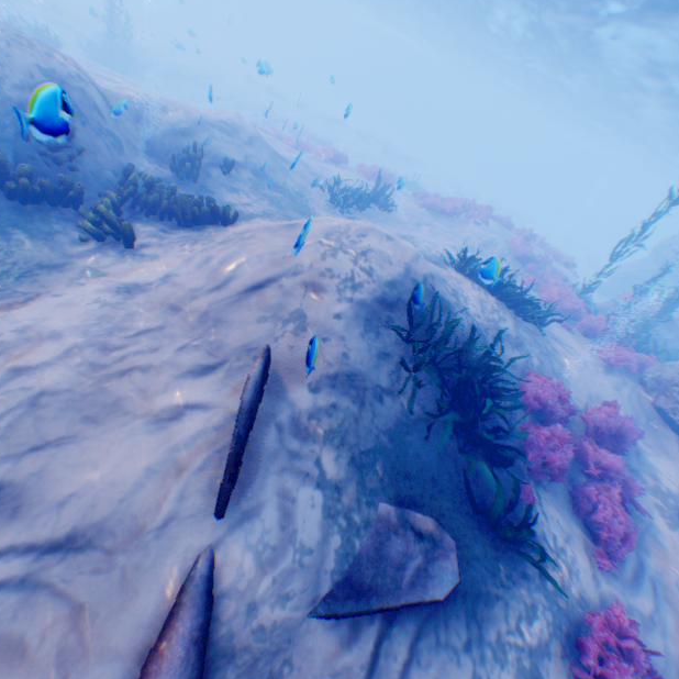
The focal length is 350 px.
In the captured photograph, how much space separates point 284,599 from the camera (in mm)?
3390

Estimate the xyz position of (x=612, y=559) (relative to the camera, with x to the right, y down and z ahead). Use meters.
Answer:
(4.29, 3.46, 5.61)

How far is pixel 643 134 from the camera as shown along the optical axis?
36.9 metres

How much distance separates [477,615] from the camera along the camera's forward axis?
4109mm

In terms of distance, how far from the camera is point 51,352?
4.41 m

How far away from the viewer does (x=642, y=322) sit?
14845 mm

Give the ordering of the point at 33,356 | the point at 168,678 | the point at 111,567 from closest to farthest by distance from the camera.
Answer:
1. the point at 168,678
2. the point at 111,567
3. the point at 33,356

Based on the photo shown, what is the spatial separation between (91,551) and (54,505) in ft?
1.91

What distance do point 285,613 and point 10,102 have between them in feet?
32.4

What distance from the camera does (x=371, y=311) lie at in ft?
18.5

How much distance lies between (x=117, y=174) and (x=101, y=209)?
257 cm

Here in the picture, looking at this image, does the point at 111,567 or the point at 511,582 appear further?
the point at 511,582

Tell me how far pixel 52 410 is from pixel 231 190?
8543mm

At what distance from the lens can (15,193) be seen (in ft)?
20.5

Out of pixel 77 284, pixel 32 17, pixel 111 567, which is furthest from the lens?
pixel 32 17

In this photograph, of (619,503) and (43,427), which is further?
(619,503)

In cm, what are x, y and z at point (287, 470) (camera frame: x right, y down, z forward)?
(-59, 149, 398)

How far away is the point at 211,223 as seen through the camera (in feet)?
26.6

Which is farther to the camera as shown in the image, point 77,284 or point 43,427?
point 77,284

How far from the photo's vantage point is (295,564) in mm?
3558

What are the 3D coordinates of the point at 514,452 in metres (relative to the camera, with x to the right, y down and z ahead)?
(2.85, 1.83, 5.77)

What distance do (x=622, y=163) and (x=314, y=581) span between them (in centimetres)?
8467

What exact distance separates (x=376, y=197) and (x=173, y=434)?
14.2 m
